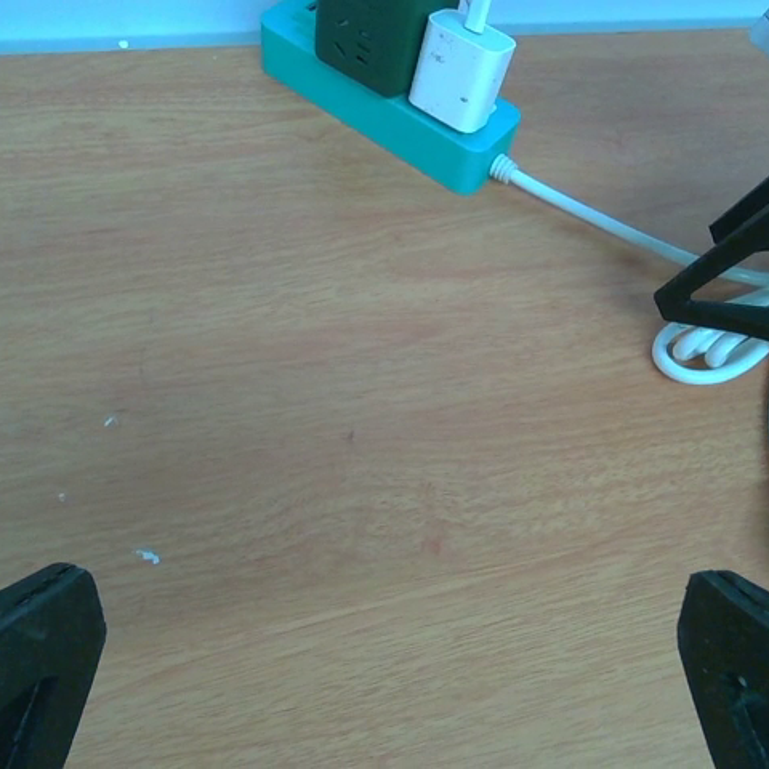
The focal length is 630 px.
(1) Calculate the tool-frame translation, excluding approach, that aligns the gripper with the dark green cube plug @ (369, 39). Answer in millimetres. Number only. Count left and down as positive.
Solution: 14, -89
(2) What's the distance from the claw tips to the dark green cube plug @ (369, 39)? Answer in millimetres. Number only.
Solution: 294
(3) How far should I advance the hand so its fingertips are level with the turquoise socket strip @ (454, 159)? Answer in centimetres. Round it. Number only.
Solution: 28
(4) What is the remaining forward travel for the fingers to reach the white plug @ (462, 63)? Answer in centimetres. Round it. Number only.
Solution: 27
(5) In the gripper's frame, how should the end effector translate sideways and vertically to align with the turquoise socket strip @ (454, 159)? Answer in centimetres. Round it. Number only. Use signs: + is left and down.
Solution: -3, -3
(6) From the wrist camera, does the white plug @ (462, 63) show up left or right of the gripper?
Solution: right
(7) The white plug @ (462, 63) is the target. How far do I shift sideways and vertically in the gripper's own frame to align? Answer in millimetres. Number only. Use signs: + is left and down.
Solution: -31, -78
